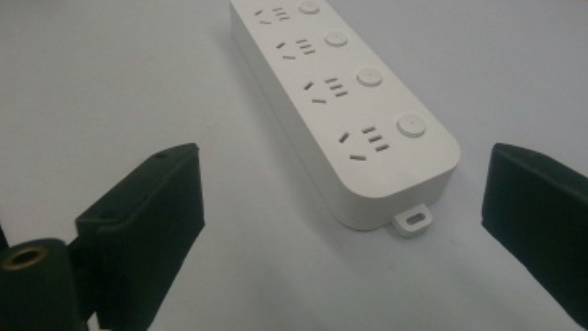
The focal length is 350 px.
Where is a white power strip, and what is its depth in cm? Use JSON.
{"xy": [378, 150], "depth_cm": 17.0}
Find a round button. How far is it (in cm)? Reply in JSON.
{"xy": [410, 124], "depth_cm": 18.0}
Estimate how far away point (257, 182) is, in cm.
19.1
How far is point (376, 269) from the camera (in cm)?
16.4
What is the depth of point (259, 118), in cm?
22.3
